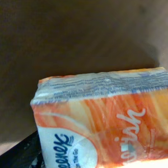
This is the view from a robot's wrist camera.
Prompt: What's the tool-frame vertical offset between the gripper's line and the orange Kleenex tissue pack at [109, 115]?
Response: 0.028m up

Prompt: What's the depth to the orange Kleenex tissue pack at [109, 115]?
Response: approximately 0.070m

